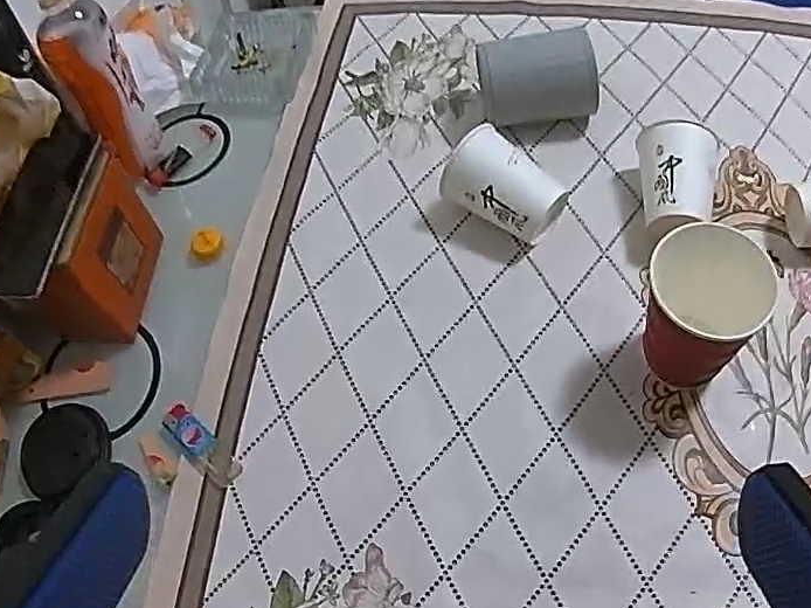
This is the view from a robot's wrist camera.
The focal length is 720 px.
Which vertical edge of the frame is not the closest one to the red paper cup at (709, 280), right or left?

left

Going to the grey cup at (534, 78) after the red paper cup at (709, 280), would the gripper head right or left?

left

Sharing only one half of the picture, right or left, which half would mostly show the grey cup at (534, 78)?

right

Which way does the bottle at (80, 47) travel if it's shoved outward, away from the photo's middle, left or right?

left

